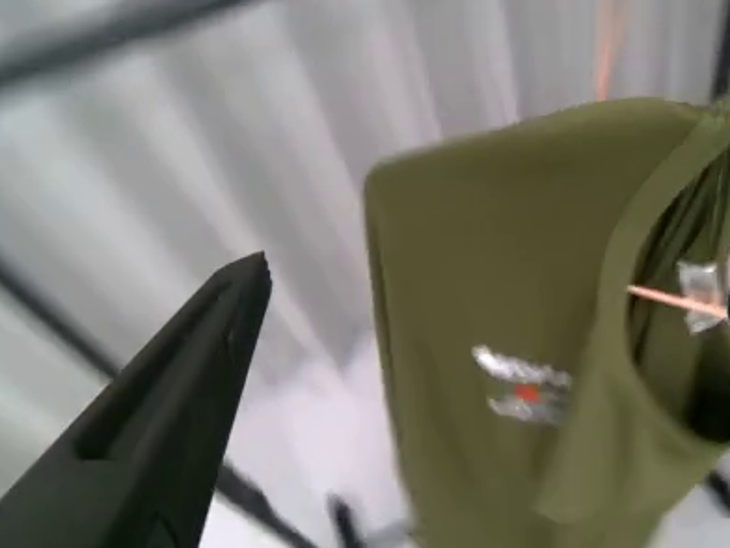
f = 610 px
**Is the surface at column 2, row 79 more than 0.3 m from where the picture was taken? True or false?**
True.

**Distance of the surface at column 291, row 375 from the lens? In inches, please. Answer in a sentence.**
Along the camera's viewing axis, the surface at column 291, row 375 is 64.2 in out.

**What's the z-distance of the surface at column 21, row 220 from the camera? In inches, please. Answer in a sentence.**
In this image, the depth of the surface at column 21, row 220 is roughly 45.5 in.

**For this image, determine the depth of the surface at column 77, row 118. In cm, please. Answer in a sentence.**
Seen from the camera, the surface at column 77, row 118 lies at a depth of 106.1 cm.

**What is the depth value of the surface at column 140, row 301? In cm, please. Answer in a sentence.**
The depth of the surface at column 140, row 301 is 134.7 cm.

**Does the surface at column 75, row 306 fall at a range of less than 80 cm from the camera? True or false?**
False.

